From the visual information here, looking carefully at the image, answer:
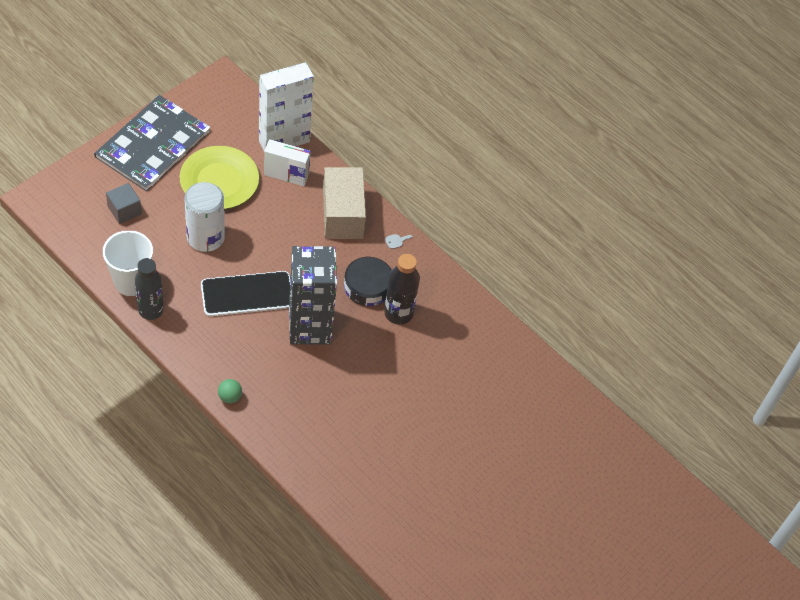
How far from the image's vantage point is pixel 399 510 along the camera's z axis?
2.36 m

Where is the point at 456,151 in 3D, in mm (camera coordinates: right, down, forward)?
(141, -370, 3712)

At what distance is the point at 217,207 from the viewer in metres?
2.50

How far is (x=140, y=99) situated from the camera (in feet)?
12.18

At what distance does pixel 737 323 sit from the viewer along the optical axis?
350.9cm

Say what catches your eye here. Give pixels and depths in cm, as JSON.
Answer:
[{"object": "phone", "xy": [246, 293], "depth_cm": 254.7}, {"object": "bottle", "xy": [402, 291], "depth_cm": 246.2}]

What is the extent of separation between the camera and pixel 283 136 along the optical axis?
2.70 m

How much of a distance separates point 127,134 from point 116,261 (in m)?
0.29

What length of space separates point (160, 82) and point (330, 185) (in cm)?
128.1

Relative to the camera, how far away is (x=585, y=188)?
3685mm

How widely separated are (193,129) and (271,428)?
62.4 cm

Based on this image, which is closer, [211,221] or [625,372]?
[211,221]

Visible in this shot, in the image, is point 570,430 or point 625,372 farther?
point 625,372

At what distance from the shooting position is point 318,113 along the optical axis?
373.8 cm

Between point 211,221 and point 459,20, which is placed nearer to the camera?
point 211,221

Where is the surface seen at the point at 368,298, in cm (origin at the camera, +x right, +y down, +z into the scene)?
(-5.4, -0.3, 253.9)

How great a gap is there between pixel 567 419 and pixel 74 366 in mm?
1289

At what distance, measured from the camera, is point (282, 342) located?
251.1 cm
